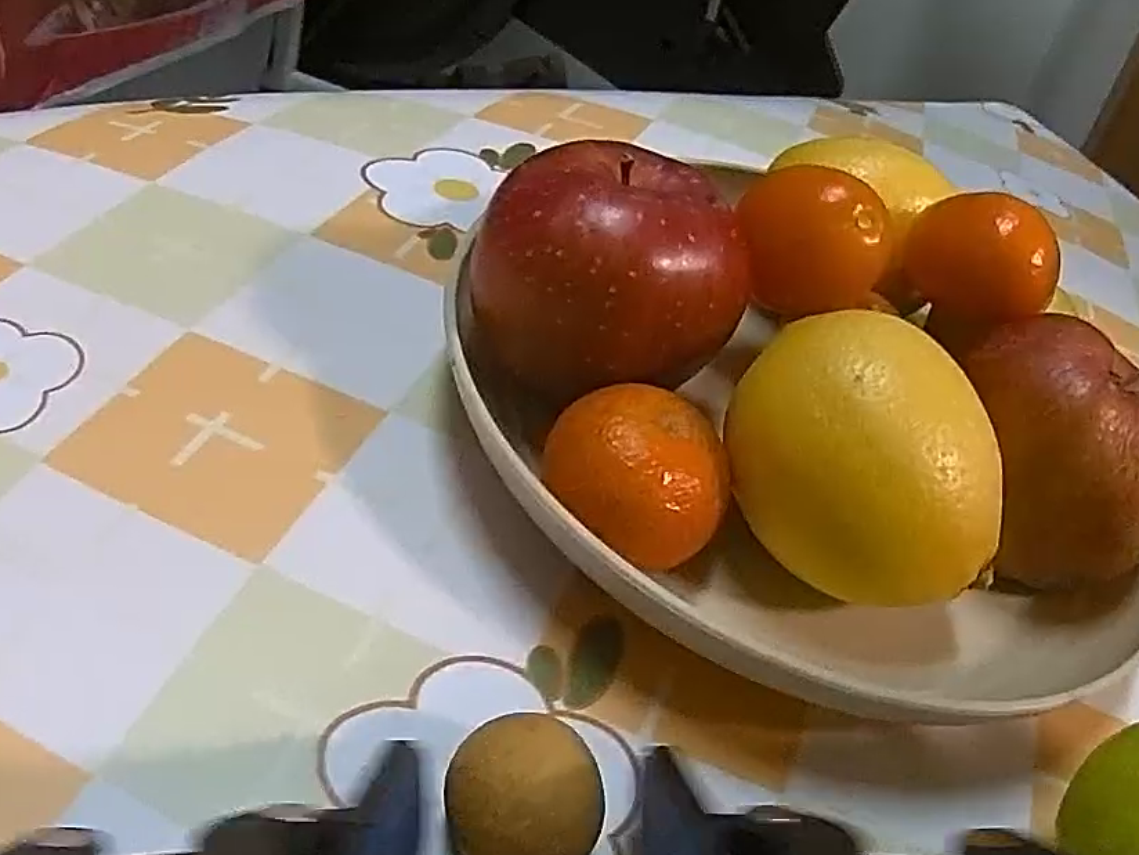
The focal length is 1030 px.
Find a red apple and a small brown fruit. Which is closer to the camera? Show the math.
Red apple: at (611, 253), depth ≈ 19.4 cm
Small brown fruit: at (527, 803), depth ≈ 15.0 cm
Depths: 15.0 < 19.4
Closer: small brown fruit
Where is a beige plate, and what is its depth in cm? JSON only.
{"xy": [987, 653], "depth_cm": 21.5}
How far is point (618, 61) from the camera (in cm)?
119.1
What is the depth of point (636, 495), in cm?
18.9
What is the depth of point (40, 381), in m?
0.21
